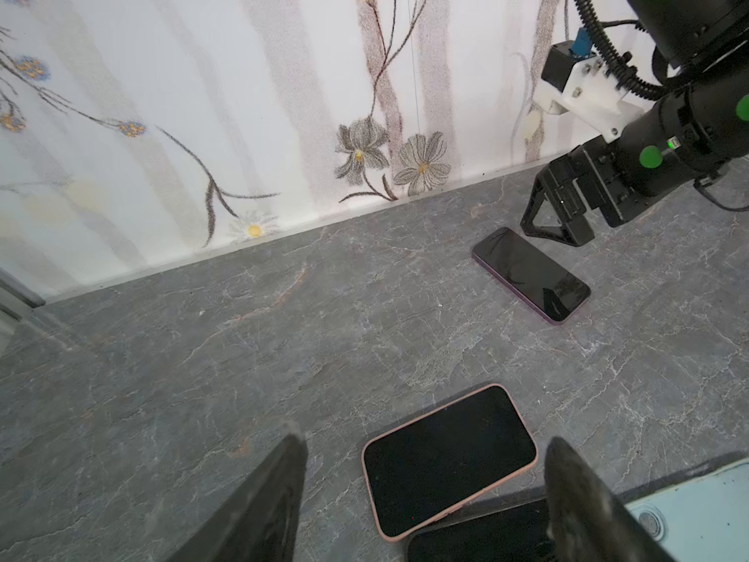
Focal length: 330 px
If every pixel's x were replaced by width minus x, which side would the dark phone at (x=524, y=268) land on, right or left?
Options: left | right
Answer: left
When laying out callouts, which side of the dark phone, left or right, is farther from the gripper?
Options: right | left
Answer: right
